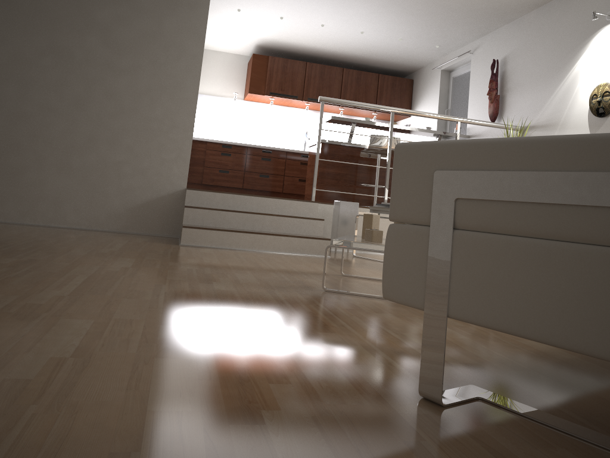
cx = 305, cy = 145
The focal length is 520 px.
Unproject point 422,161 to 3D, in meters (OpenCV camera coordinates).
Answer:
(0.28, 0.04, 1.24)

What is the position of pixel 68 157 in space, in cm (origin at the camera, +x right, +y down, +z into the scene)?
(-209, 10, 460)

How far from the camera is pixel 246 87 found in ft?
27.9

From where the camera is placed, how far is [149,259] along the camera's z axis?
3.04 metres

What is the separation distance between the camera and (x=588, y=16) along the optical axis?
4959 millimetres

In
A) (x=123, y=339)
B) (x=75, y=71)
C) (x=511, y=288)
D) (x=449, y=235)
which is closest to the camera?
(x=511, y=288)

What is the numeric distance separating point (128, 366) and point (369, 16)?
19.1 feet

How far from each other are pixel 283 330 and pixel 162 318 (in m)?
0.38

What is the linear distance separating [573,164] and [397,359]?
2.53 feet

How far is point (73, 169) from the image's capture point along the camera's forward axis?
4.60 m

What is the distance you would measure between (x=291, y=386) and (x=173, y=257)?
7.38 ft

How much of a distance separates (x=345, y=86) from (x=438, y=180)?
24.0 feet

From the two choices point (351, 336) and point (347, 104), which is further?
point (347, 104)

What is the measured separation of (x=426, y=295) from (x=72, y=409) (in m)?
0.74

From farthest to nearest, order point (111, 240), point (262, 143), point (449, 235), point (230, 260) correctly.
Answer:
1. point (262, 143)
2. point (111, 240)
3. point (230, 260)
4. point (449, 235)

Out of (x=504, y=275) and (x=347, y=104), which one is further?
(x=347, y=104)

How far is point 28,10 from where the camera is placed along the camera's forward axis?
4.63m

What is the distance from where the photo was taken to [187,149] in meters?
4.85

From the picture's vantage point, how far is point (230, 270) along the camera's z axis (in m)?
2.90

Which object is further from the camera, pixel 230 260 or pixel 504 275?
pixel 230 260

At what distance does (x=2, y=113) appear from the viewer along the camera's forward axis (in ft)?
14.8

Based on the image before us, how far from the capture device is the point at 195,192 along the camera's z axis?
180 inches

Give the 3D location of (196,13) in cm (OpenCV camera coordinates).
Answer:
(-104, -126, 498)
